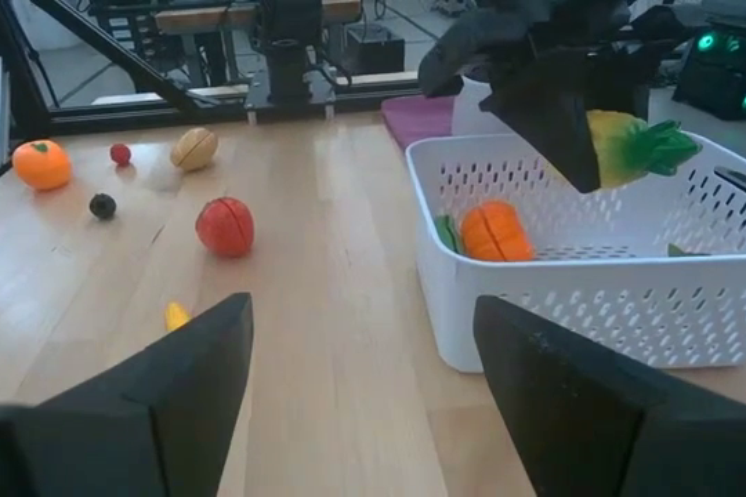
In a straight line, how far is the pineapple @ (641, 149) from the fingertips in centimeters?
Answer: 21.4
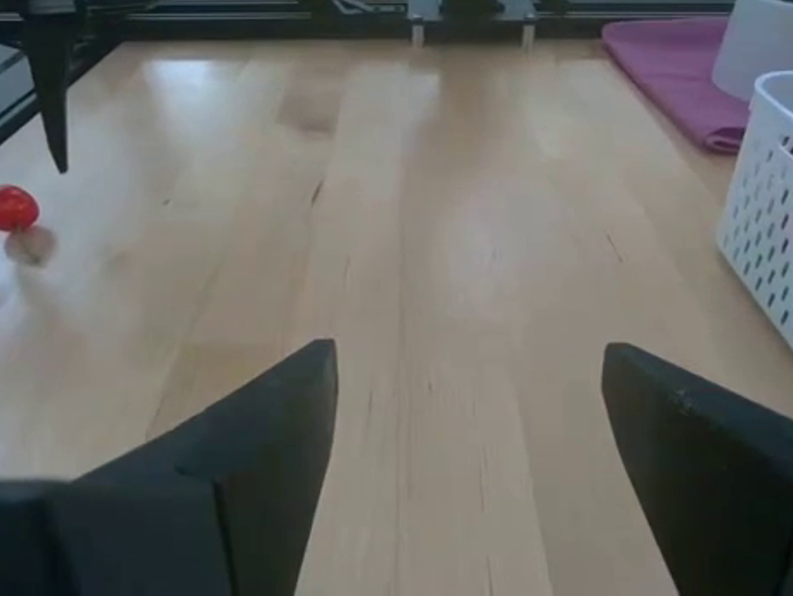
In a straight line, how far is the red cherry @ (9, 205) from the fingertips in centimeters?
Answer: 30.7
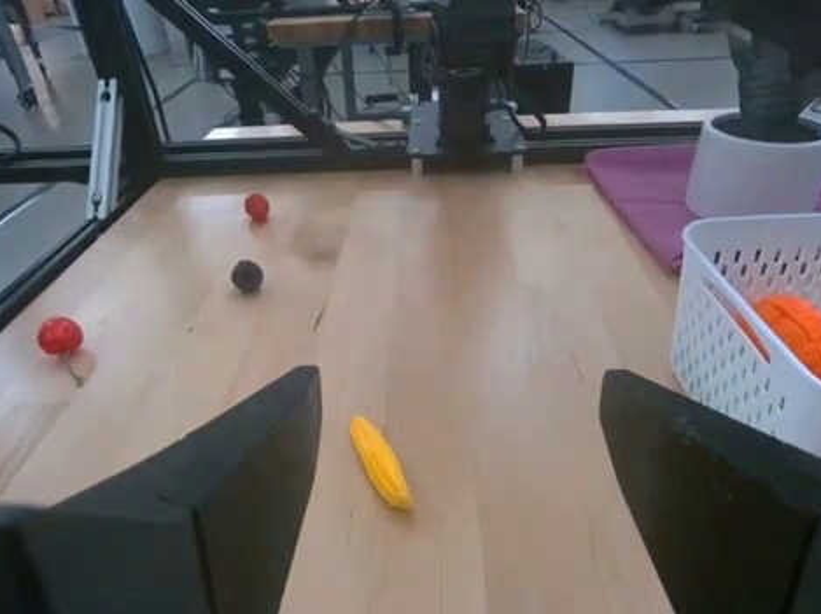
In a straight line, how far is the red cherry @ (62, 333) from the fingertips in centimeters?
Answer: 35.3
